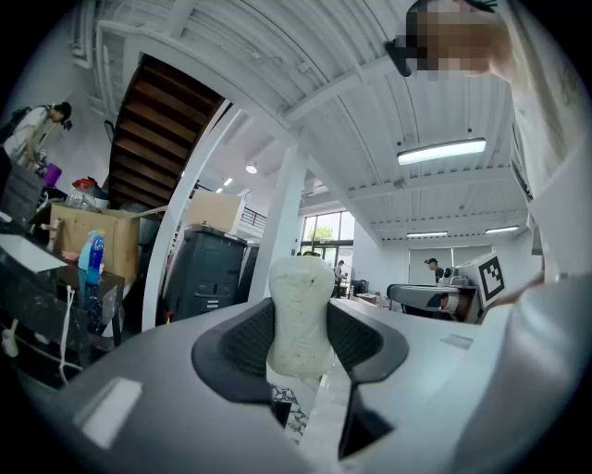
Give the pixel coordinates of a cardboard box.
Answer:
[117, 243]

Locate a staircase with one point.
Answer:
[156, 139]

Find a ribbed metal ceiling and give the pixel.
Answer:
[277, 56]

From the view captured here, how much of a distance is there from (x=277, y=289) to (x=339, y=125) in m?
2.02

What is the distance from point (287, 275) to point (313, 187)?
638.8 cm

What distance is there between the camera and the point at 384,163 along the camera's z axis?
6.062ft

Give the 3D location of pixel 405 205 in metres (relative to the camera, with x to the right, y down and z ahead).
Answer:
(2.420, -0.651, 2.713)

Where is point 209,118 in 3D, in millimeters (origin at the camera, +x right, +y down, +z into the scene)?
(-1068, -1366, 1214)

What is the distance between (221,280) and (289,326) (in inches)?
48.00

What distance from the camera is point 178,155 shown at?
1302 millimetres

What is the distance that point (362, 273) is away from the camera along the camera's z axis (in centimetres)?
532.3

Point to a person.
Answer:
(36, 129)

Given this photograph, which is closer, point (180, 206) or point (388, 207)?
point (180, 206)

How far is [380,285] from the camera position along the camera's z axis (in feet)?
15.66

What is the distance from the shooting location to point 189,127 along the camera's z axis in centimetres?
121.6

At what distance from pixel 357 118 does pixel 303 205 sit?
19.495 feet

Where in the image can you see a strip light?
(442, 151)

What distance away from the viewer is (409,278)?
4288mm

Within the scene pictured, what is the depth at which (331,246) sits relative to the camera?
672.0cm

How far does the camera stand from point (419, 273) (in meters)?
4.08

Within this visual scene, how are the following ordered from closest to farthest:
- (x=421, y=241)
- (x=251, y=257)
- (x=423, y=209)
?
(x=251, y=257) < (x=423, y=209) < (x=421, y=241)

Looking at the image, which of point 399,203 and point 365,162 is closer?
point 365,162
